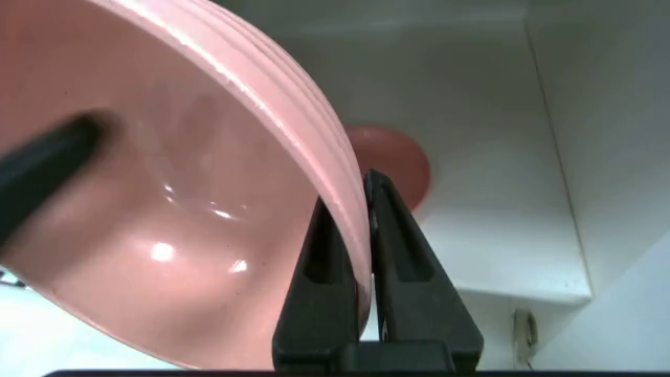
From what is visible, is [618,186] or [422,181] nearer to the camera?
[618,186]

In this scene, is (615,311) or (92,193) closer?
(92,193)

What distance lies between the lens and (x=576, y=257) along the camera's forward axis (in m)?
0.286

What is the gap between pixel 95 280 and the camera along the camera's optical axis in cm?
13.9

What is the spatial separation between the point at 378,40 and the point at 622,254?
0.447m

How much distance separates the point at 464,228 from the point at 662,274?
14.6cm

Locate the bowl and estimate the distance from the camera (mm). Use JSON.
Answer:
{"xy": [178, 178], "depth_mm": 150}

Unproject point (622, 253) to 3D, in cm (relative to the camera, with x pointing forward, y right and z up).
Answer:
(23.0, 19.8, -4.3)

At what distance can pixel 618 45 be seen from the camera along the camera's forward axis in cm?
25.2

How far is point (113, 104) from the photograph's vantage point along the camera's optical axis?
128mm

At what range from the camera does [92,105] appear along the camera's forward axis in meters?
0.126

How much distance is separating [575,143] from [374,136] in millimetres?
198

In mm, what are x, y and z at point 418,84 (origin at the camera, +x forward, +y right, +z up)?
(467, 117, 148)

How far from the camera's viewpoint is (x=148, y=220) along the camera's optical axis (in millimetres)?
151

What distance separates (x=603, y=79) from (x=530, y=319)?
27.0 cm

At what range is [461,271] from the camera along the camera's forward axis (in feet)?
0.987

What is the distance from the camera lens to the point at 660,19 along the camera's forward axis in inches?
8.06

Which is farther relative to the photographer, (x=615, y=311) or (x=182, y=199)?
(x=615, y=311)
